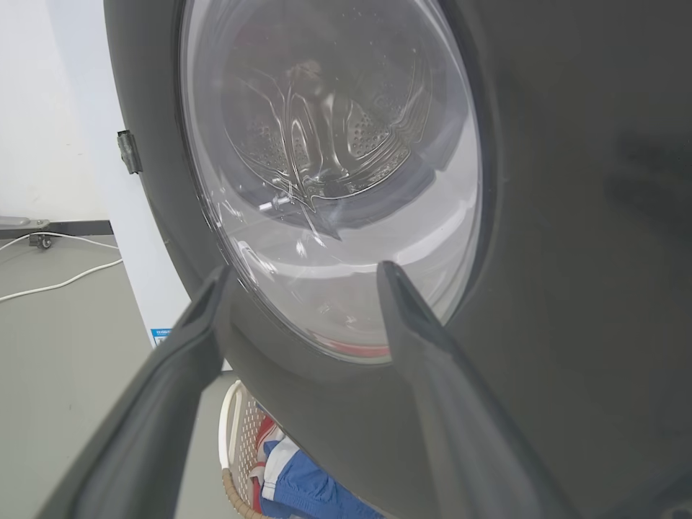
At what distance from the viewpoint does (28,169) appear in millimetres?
903

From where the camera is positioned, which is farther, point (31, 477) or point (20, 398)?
point (20, 398)

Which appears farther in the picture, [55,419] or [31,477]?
[55,419]

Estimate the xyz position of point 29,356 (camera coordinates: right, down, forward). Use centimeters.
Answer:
(-64.9, 20.1, 66.9)

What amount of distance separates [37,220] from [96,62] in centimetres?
93.5

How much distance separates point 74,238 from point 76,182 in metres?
0.19

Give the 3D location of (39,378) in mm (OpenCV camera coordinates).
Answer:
(-591, 230, 629)

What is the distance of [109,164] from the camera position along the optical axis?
1.311 ft

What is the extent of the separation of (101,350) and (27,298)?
12.60 inches

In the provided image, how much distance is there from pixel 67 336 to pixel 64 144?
0.53 meters

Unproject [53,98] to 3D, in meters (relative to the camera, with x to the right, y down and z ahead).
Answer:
(-0.742, -0.409, 0.812)

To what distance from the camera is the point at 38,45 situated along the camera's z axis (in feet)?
2.43

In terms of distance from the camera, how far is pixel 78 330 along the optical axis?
2.417ft

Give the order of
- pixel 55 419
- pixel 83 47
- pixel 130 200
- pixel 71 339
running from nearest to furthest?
pixel 83 47
pixel 130 200
pixel 55 419
pixel 71 339

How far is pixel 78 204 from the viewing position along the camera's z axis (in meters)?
0.98

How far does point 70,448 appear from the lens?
53.1 centimetres

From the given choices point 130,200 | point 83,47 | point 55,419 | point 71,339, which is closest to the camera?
point 83,47

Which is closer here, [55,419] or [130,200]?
[130,200]

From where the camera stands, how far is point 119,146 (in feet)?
1.27

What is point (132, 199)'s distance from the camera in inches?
16.80

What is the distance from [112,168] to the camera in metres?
0.40

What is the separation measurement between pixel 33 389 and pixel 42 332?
166 millimetres

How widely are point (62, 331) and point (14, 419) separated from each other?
213mm
